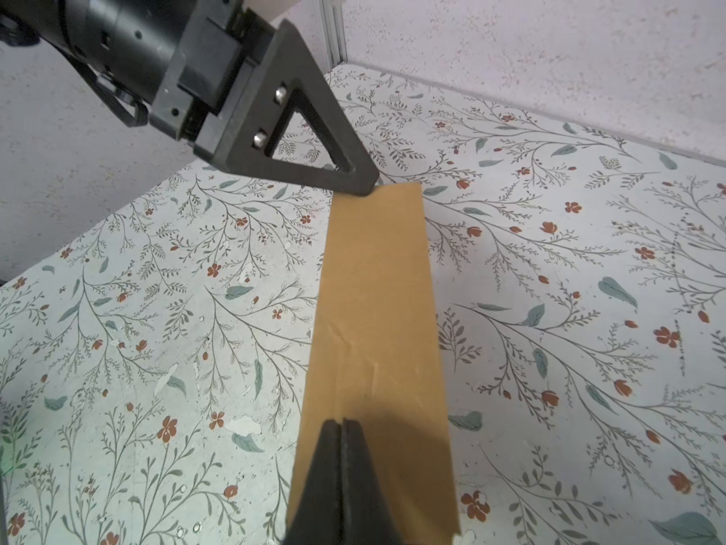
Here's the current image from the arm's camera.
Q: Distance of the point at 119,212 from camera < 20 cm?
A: No
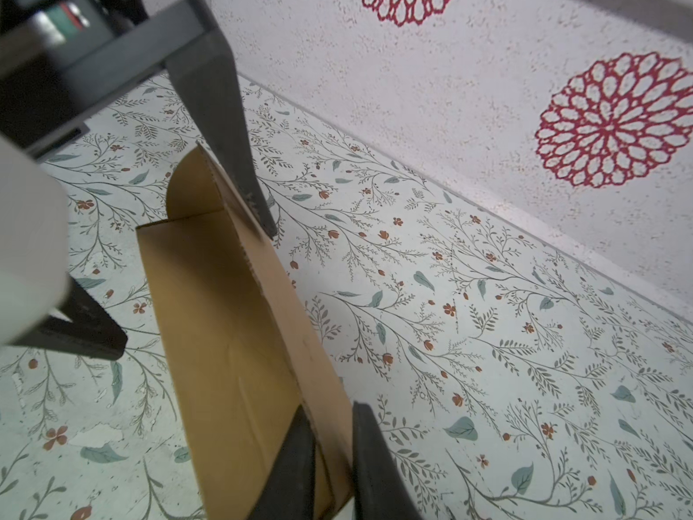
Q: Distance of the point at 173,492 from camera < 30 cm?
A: Yes
